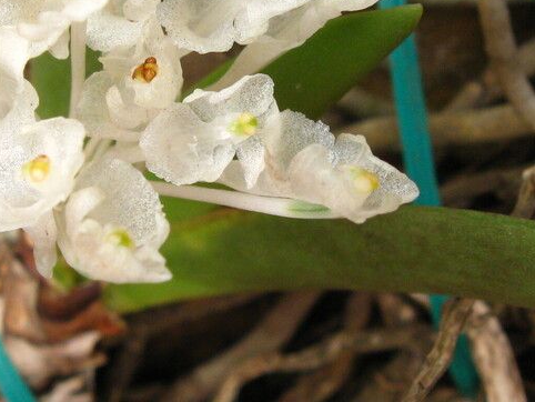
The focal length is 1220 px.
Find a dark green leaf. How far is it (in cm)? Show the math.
Location: (339, 58)
Endpoints: (275, 98), (419, 4)
Size in the image = sqrt((419 - 275)^2 + (98 - 4)^2) = 172 px
Real size: about 2.0 cm
Depth = focal length * real size / size in the image = 1220 * 2.0 / 172 = 14.2 cm
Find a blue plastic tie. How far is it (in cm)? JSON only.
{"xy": [409, 93], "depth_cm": 17.8}
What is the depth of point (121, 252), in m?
0.120
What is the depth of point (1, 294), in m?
0.183
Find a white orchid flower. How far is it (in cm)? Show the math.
Location: (323, 171)
Endpoints: (230, 167), (416, 196)
Size in the image = sqrt((416 - 230)^2 + (196 - 167)^2) = 188 px
Real size: about 1.9 cm
Depth = focal length * real size / size in the image = 1220 * 1.9 / 188 = 12.3 cm
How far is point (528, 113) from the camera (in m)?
0.176
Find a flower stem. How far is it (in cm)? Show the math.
Location: (241, 200)
Endpoints: (152, 187), (330, 215)
Size in the image = sqrt((330 - 152)^2 + (215 - 187)^2) = 180 px
Real size: about 1.9 cm
Depth = focal length * real size / size in the image = 1220 * 1.9 / 180 = 12.9 cm
